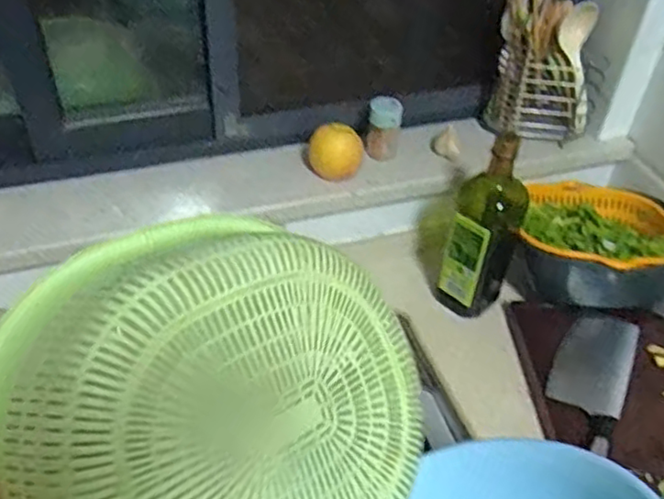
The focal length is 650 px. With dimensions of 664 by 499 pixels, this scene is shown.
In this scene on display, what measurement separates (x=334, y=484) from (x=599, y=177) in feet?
2.757

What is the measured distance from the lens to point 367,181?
0.900 metres

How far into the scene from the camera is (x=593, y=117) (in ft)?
3.182

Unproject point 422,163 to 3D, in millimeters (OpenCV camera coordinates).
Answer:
(131, -125, 938)

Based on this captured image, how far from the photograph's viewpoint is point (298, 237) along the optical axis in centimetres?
43.8

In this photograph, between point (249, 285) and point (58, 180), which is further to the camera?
point (58, 180)

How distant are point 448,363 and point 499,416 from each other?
0.325 feet

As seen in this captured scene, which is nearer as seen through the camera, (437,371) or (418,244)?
(437,371)

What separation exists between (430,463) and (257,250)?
313 millimetres

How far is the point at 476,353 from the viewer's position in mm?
881

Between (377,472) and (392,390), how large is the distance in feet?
0.186

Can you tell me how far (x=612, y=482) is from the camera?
1.598ft

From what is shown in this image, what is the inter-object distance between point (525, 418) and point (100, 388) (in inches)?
23.60

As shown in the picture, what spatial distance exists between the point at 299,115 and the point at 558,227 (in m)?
0.423

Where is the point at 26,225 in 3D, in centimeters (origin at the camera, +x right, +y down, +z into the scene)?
(-38.8, -3.1, 81.9)

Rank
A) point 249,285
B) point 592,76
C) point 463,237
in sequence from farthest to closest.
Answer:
point 592,76 → point 463,237 → point 249,285

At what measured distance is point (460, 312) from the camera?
0.931m

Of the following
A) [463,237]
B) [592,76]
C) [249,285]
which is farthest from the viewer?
[592,76]

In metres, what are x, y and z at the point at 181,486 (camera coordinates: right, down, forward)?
(-0.082, 0.129, 0.352)

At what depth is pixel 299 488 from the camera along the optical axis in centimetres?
39.4

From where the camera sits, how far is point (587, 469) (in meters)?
0.506

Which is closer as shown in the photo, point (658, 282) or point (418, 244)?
point (658, 282)

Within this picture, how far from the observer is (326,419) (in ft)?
1.352
